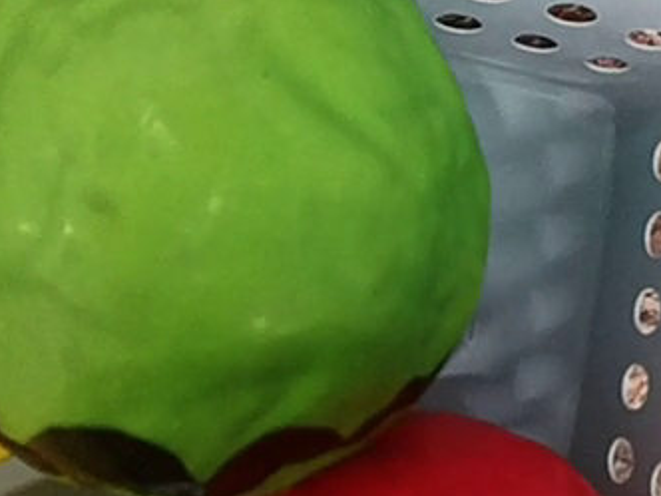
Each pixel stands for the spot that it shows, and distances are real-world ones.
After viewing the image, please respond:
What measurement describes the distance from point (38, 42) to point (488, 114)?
3.93 inches

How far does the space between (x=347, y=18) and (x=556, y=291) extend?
0.094m

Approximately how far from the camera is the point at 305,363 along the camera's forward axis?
0.062 meters

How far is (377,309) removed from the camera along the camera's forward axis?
0.065 m

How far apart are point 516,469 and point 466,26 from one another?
0.249ft

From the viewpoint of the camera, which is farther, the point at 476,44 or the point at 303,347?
the point at 476,44

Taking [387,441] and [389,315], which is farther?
[387,441]

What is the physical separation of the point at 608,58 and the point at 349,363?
3.40 inches

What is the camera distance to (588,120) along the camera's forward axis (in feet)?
0.455

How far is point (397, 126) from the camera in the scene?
6.4 centimetres

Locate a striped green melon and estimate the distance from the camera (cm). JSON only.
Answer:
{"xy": [182, 184], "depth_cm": 5.6}

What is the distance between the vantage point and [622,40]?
0.105 metres

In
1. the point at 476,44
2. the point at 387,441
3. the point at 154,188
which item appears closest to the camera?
the point at 154,188

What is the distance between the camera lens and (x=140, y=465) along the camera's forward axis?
2.50 inches

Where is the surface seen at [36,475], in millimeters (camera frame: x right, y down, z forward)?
(-63, 46, 130)

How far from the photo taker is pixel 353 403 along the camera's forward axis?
0.069 m

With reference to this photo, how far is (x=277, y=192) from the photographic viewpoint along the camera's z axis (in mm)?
58

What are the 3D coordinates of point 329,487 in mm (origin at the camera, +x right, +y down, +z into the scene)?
(-1, 32, 89)
